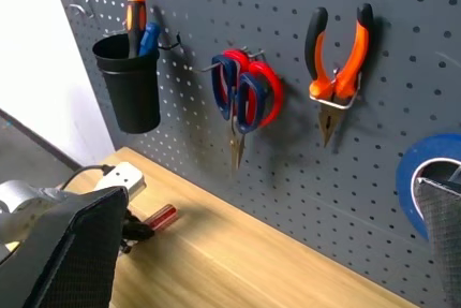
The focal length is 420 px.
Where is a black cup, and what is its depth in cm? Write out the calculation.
Pixel: (129, 76)
Edge pixels: (119, 34), (152, 129)
Apparent size = sqrt((152 - 119)^2 + (129 - 34)^2) = 101 px
Actual size: about 13.2 cm
Distance = focal length * actual size / apparent size = 420 * 13.2 / 101 = 54.9 cm
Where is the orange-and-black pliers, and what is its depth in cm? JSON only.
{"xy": [337, 92], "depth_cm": 38.3}
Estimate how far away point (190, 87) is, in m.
0.576
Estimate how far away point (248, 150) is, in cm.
57.4
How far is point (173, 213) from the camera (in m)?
0.686
